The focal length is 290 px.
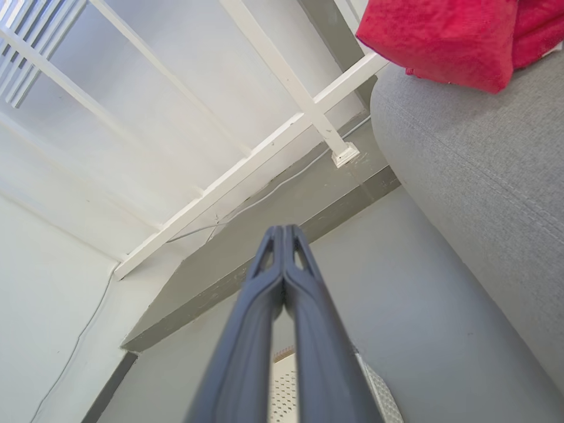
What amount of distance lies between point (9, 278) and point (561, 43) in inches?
48.33

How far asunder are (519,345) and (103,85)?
45.70 inches

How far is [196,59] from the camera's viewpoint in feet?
2.81

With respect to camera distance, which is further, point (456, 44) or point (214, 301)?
point (214, 301)

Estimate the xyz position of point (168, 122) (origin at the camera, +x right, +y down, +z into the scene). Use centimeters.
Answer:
(-38.3, -30.2, 95.8)

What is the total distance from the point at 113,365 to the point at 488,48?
1289 millimetres

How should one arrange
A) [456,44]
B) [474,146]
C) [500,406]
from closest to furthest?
[456,44] → [474,146] → [500,406]

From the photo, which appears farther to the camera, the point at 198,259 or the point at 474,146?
the point at 198,259

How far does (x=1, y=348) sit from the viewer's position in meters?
0.79

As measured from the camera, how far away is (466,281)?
19.40 inches

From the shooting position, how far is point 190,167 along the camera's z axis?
3.487 feet

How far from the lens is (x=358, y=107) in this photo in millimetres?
979

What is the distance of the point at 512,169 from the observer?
0.704 ft

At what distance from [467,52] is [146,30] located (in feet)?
2.88

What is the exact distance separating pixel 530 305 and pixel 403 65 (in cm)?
22.6

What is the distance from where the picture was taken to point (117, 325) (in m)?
1.00

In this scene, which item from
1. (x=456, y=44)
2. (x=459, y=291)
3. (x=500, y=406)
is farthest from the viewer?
(x=459, y=291)

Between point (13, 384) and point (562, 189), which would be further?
point (13, 384)

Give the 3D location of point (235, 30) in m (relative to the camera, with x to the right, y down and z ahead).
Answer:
(-0.134, -0.528, 0.821)

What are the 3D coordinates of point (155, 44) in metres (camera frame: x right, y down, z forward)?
(-0.370, -0.492, 0.819)

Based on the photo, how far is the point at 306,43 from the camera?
879 millimetres

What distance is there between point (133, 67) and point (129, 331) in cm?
90.4

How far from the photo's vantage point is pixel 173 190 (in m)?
1.10
